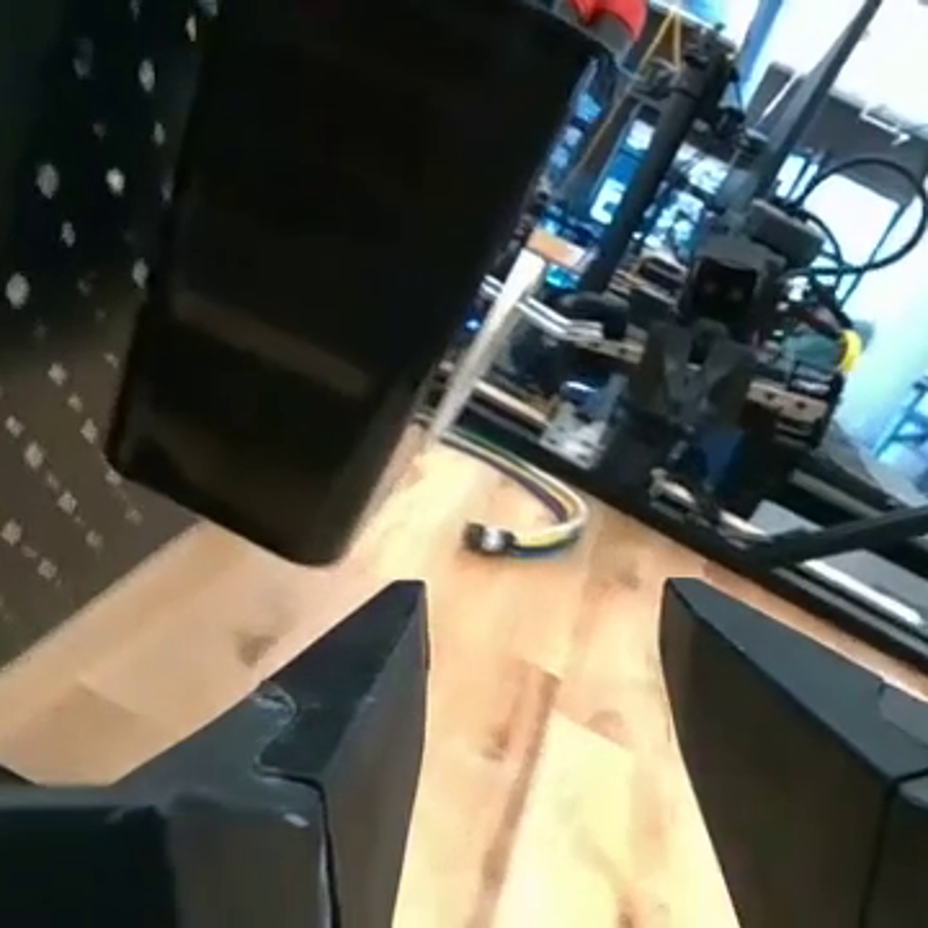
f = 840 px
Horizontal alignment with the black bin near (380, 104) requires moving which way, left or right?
left

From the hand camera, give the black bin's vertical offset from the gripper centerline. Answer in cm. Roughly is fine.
up 7 cm

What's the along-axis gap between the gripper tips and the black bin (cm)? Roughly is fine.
roughly 9 cm

